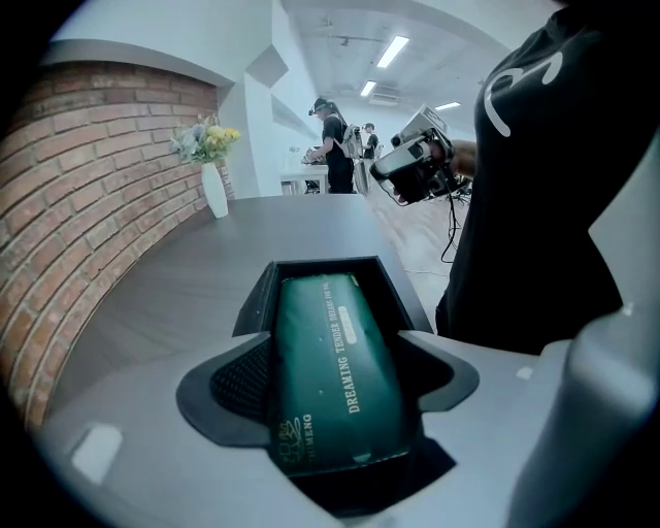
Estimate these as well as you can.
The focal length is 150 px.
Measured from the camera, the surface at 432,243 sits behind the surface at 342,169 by 302 mm.
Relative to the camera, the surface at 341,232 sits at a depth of 402 mm.
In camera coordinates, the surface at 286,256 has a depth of 320 mm.
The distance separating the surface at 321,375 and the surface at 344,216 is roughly 468 mm.
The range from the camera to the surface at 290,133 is 1763 mm.
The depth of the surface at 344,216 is 487 mm.
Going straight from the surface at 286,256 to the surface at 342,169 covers 1533 mm.
